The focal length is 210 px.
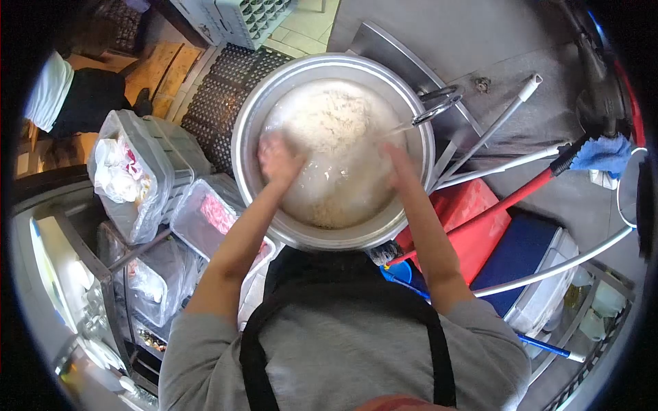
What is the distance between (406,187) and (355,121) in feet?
0.63

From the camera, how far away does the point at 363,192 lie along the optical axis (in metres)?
0.55

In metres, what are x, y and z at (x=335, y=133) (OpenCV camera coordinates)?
(0.007, -0.177, 0.457)

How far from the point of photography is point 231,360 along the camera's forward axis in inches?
5.30

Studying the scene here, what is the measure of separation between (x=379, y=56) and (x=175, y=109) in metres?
1.27

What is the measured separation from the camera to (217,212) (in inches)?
40.83

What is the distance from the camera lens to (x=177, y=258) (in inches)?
30.15

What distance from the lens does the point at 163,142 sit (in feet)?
2.27

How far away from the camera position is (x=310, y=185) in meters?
0.52

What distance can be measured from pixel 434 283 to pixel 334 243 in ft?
0.76

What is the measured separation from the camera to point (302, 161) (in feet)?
1.41

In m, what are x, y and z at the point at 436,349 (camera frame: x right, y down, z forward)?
(0.104, 0.139, 0.158)

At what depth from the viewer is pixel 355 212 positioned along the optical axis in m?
0.56

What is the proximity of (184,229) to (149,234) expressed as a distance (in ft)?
1.04

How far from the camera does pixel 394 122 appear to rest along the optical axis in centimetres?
48.5

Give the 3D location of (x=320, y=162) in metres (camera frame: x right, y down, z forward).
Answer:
(-0.030, -0.119, 0.505)
